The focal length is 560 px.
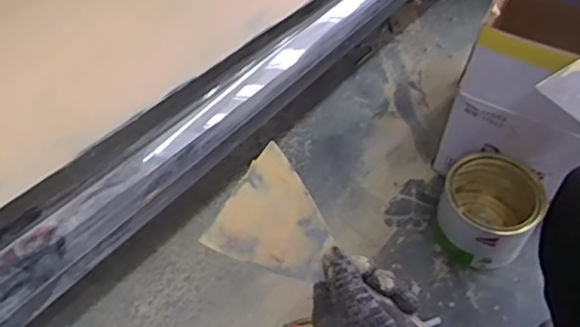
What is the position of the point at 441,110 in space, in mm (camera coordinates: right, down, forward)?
(321, -112, 1179)

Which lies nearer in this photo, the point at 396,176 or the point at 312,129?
the point at 396,176

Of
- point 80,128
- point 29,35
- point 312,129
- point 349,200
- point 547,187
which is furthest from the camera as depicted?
point 312,129

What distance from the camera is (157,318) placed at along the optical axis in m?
0.950

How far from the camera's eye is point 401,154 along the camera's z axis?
1120mm

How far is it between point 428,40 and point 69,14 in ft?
3.373

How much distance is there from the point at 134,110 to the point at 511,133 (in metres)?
0.661

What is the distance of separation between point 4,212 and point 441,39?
107.7 centimetres

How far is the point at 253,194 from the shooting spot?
1.672 ft

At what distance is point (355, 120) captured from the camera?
118.2 centimetres

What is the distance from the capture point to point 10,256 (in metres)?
0.509

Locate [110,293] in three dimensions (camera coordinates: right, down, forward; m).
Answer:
(-0.312, 0.226, 0.968)

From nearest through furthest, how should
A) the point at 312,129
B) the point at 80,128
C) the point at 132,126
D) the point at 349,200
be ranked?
1. the point at 80,128
2. the point at 132,126
3. the point at 349,200
4. the point at 312,129

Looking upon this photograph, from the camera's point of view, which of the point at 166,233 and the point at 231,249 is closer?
the point at 231,249

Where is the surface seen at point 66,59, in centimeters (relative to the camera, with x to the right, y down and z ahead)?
(-17.0, -7.9, 42.4)

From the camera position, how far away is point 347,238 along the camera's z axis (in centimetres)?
100.0

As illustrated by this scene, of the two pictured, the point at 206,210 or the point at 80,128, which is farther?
the point at 206,210

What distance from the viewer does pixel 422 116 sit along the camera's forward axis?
1.185 meters

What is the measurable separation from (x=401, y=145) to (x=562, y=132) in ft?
1.093

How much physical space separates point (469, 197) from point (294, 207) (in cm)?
64.0

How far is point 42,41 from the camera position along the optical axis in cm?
40.4

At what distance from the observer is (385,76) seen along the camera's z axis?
1244 mm

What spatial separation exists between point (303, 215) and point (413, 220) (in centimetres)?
58.6
